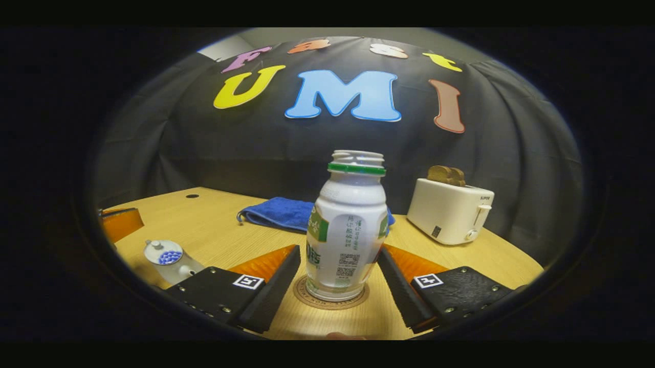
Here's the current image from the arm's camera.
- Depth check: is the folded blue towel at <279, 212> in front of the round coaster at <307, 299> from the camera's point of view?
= No
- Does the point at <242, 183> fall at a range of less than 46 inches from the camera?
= Yes
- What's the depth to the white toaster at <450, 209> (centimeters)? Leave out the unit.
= 24
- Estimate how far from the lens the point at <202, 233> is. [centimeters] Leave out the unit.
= 22
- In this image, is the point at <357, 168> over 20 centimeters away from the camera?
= No
